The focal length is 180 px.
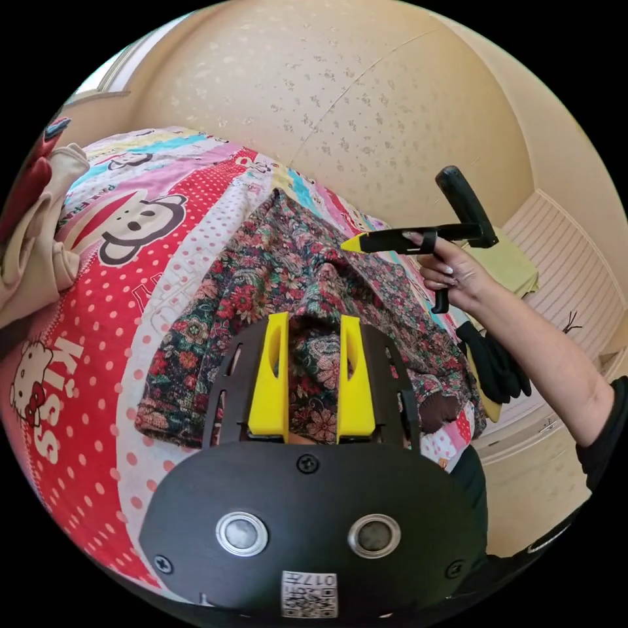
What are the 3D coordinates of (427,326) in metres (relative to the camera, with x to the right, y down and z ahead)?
(0.308, 0.015, 0.463)

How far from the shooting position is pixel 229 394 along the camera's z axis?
7.0 cm

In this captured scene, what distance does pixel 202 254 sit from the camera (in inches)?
7.42

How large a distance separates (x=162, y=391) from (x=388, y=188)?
1606 mm

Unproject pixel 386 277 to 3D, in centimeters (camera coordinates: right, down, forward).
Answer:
(21.3, -13.4, 53.5)

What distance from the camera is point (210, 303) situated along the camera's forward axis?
143mm

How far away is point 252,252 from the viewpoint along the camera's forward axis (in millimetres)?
225

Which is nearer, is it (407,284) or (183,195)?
(183,195)

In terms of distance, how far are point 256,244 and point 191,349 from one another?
0.180 meters

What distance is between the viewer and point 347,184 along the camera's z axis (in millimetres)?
1089

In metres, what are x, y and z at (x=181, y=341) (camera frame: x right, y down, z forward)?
(-0.096, 0.015, 0.111)

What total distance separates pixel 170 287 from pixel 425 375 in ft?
1.230

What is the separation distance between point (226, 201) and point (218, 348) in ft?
1.026

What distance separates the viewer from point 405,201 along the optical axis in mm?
1219

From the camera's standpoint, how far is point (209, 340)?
12.8cm

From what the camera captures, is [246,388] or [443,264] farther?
[443,264]

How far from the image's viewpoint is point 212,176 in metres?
0.317

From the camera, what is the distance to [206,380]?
0.111 metres

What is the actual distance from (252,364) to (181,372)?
0.208ft

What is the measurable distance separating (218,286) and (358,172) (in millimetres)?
1368

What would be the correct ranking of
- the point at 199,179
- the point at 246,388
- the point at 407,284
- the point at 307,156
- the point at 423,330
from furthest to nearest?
the point at 307,156, the point at 407,284, the point at 423,330, the point at 199,179, the point at 246,388

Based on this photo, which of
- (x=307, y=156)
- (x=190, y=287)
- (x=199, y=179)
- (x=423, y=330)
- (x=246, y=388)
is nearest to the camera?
(x=246, y=388)

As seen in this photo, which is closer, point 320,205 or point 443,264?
point 443,264
